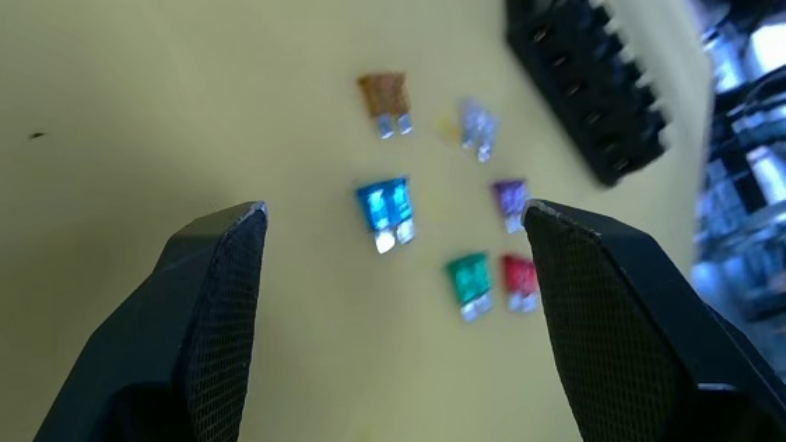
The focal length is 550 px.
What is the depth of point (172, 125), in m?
0.11
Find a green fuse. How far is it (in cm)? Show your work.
Location: (470, 272)
Edge pixels: (464, 256), (483, 312)
Size in pixels = √((483 - 464)² + (312 - 256)²) = 59 px
Actual size ≈ 1.8 cm
Depth = focal length × actual size / size in pixels = 550 × 1.8 / 59 = 16.8 cm
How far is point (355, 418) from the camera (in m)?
0.12
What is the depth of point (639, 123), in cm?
24.4
